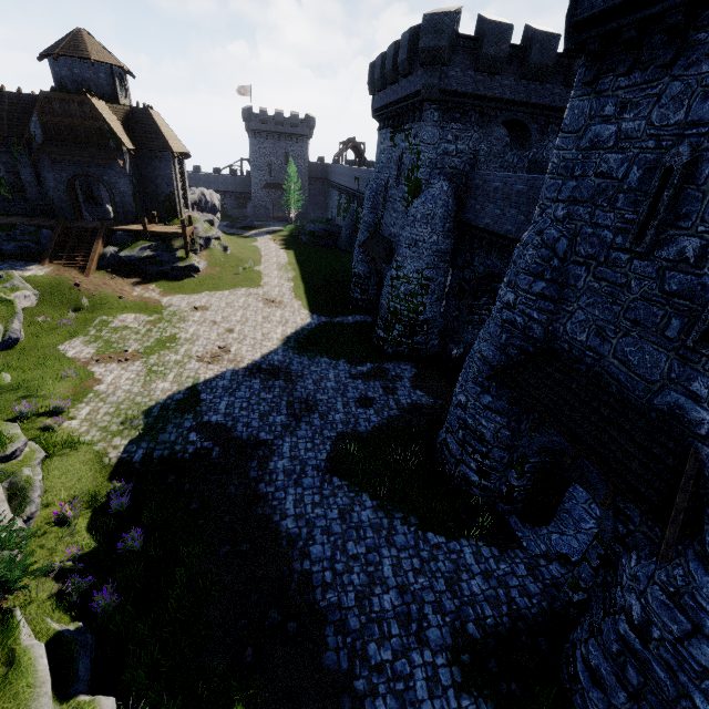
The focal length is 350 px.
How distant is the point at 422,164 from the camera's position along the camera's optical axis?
63.4 feet

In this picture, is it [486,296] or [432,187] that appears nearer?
[432,187]

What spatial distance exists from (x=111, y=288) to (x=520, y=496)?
94.9ft

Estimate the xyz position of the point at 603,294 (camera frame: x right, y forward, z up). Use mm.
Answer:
(6215, 8859, 1509)

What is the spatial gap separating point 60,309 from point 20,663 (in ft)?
75.4

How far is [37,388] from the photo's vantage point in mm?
15688

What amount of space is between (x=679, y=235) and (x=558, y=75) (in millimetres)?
16559

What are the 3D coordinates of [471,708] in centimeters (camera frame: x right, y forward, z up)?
(269, 815, -814)

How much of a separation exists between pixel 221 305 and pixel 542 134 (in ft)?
76.9

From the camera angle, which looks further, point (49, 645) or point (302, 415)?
point (302, 415)

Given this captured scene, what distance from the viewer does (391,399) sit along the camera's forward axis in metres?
18.8

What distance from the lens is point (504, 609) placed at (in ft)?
33.1

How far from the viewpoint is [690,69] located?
22.7 feet

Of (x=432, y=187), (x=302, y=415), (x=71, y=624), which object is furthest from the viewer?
(x=432, y=187)

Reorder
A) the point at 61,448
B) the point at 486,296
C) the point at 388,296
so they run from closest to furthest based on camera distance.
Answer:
the point at 61,448 < the point at 486,296 < the point at 388,296

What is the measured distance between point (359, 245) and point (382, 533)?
72.2ft

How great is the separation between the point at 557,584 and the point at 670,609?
15.4 ft

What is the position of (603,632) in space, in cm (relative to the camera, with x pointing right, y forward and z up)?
(572, 816, -638)

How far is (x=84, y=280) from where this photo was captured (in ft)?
83.4

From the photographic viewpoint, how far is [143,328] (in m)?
22.5

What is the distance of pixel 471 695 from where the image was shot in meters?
8.35

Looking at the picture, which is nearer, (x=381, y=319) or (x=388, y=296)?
(x=388, y=296)

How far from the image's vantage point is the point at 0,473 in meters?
9.93
